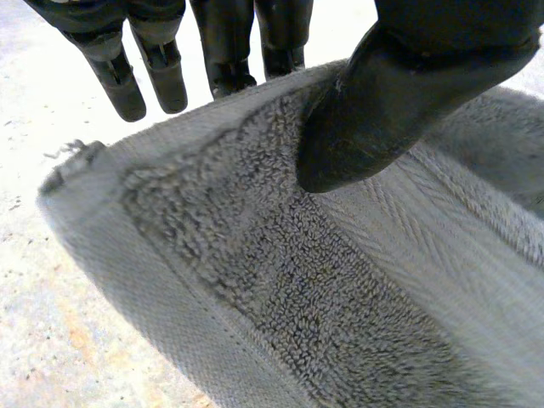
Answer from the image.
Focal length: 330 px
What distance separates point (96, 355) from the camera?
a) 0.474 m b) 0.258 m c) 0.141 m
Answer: a
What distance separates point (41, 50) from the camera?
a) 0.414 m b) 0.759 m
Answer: b
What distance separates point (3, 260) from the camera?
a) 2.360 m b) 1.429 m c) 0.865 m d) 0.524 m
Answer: d
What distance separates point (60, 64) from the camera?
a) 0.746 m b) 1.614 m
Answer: a
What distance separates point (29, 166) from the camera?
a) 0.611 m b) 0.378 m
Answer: a
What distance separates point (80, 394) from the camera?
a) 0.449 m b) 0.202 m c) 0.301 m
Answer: a
